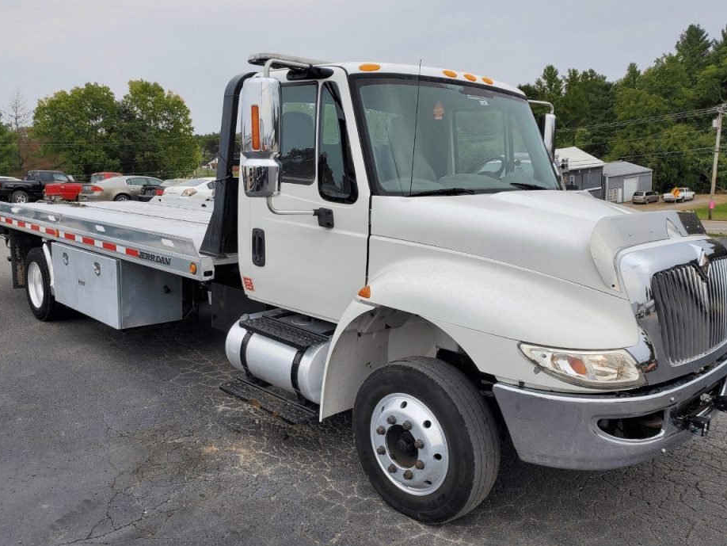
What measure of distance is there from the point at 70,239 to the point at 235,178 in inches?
112

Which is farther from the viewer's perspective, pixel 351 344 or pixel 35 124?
pixel 35 124

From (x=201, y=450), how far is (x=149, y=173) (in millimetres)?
63816

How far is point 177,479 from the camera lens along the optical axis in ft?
12.3

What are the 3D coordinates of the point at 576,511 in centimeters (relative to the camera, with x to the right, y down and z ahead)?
(117, 132, 341)

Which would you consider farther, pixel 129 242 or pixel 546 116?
pixel 129 242

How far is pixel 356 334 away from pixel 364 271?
1.22ft

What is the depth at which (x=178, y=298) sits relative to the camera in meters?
5.82

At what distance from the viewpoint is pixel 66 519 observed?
11.0 feet

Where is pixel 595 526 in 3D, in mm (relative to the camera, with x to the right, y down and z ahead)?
(1229, 1340, 3264)

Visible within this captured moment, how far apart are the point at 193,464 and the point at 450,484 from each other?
1771 mm

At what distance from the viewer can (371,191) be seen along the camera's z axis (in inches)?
137

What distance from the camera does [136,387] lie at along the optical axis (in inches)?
210

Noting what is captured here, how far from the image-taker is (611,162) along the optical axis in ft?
245

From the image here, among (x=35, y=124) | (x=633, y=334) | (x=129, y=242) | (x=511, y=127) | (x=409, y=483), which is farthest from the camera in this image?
(x=35, y=124)

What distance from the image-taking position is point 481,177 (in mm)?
3714

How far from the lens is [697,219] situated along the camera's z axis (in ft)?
11.3

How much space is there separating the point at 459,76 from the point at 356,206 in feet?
3.82

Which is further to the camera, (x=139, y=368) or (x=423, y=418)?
(x=139, y=368)

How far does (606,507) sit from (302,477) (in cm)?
176

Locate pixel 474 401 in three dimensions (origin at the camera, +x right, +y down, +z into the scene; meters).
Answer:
(0.54, 0.62, 3.00)

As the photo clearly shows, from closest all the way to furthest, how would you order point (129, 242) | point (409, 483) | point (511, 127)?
point (409, 483) < point (511, 127) < point (129, 242)

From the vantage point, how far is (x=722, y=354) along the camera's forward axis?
319 centimetres
